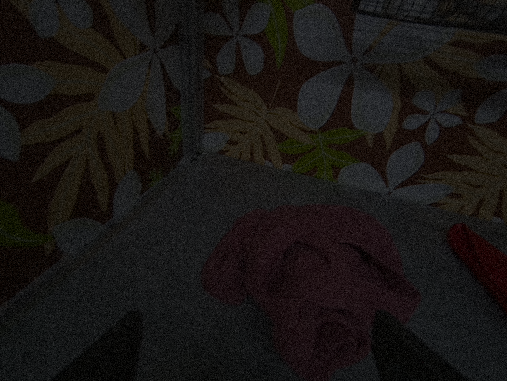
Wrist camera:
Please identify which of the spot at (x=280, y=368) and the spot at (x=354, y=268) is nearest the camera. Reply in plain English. Depth-wise, of the spot at (x=280, y=368) and the spot at (x=354, y=268), the nearer is the spot at (x=280, y=368).
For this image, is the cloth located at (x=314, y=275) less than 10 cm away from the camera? No
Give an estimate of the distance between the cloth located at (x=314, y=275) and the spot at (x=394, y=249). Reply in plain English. The cloth located at (x=314, y=275) and the spot at (x=394, y=249) sit about 15 cm from each other.
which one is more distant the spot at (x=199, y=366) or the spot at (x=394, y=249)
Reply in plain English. Between the spot at (x=394, y=249) and the spot at (x=199, y=366), the one that lies farther from the camera is the spot at (x=394, y=249).
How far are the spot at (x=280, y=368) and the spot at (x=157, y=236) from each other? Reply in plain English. The direct distance between the spot at (x=280, y=368) and the spot at (x=157, y=236) works out to 21 cm.
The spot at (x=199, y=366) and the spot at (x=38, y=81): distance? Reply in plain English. The 3D distance between the spot at (x=199, y=366) and the spot at (x=38, y=81) comes to 31 cm.
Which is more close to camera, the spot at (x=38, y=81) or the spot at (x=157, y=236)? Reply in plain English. Looking at the spot at (x=38, y=81) and the spot at (x=157, y=236), what sits nearer the lens is the spot at (x=38, y=81).
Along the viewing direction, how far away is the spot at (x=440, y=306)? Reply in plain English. In this image, the depth of the spot at (x=440, y=306) is roughly 28 cm.
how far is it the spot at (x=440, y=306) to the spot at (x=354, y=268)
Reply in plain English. Straight-line distance, the spot at (x=440, y=306) to the spot at (x=354, y=268): 12 cm.
